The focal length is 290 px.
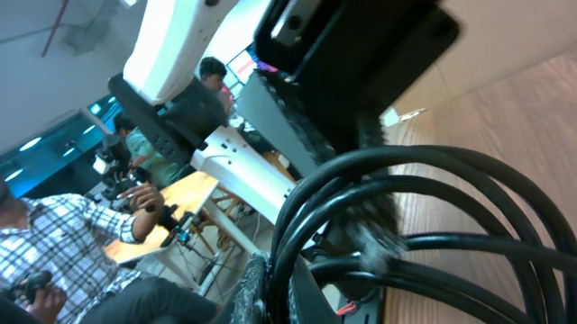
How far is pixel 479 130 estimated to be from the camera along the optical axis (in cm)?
61.4

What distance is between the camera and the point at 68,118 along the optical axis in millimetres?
3233

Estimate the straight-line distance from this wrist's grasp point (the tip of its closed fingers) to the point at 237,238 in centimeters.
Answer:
173.5

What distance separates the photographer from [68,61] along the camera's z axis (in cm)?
304.3

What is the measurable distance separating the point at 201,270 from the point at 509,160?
2.275 metres

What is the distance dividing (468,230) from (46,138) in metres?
3.899

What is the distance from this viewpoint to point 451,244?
93mm

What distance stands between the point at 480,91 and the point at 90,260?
1357 millimetres

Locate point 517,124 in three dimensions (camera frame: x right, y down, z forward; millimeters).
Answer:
(448, -69, 560)

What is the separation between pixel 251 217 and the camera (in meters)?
2.731

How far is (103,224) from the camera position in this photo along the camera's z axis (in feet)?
3.655

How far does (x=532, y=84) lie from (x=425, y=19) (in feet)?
2.346

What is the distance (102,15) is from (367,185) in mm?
3922

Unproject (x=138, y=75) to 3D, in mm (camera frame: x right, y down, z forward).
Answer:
(-161, -93, 318)

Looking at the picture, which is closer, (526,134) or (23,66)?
(526,134)

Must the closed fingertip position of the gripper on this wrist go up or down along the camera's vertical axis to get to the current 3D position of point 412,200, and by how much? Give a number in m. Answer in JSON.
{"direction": "down", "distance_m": 0.044}

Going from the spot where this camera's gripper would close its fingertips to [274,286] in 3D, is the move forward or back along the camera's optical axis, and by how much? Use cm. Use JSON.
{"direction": "back", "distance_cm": 2.0}

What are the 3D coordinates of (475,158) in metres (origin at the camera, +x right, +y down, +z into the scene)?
(0.051, 0.000, 0.078)

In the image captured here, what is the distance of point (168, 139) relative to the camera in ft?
1.141

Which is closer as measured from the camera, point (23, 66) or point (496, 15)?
point (496, 15)

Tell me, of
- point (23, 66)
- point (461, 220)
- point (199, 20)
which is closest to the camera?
point (199, 20)

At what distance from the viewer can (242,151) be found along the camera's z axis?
1.227 ft

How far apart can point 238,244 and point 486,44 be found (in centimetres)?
155.5

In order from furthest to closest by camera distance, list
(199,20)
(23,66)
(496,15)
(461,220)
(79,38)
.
(79,38) → (23,66) → (496,15) → (461,220) → (199,20)

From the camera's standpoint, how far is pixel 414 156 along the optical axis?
76 millimetres

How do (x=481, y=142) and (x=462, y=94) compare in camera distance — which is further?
(x=462, y=94)

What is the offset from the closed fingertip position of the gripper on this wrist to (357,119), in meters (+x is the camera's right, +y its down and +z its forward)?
(0.033, -0.054, 0.041)
